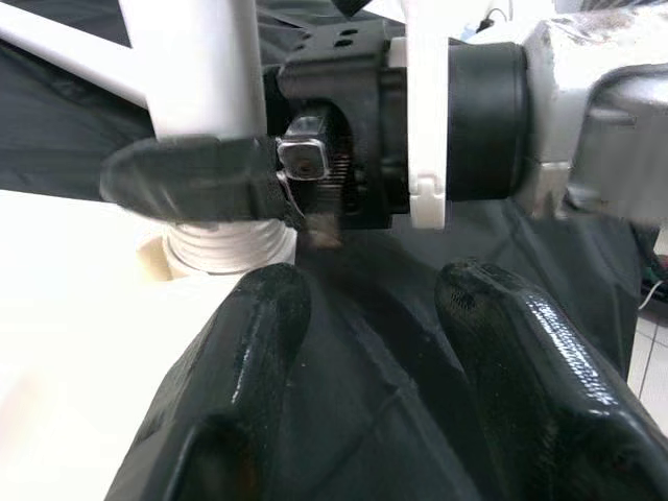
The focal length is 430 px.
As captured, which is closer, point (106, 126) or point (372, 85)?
point (372, 85)

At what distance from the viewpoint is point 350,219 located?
0.394ft

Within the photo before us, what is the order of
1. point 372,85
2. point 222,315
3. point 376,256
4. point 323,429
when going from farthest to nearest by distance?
point 376,256, point 323,429, point 372,85, point 222,315

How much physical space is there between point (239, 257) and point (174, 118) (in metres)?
0.048

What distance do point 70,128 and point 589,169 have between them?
0.845 ft

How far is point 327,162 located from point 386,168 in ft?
0.054

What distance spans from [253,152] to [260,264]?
50 mm

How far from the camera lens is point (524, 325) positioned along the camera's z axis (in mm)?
65

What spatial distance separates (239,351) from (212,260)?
0.085 metres

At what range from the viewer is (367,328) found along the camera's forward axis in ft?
0.598

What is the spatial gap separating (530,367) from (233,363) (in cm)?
4.3

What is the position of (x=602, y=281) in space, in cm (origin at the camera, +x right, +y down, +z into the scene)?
(14.3, 1.8, 22.8)

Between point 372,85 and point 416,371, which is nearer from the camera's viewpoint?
point 372,85

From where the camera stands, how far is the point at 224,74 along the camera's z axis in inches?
4.40

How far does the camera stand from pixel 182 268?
0.492 ft

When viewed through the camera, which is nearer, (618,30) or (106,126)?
(618,30)

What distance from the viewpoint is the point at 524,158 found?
107 mm

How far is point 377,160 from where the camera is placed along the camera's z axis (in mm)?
109

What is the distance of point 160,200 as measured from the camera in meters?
0.117

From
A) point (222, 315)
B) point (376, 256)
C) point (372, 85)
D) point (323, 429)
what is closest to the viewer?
point (222, 315)

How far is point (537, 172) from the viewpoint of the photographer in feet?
0.338

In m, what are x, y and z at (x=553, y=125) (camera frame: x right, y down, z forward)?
(0.049, -0.028, 0.096)

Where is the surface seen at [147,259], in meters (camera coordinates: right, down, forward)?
(-0.072, 0.004, 0.160)
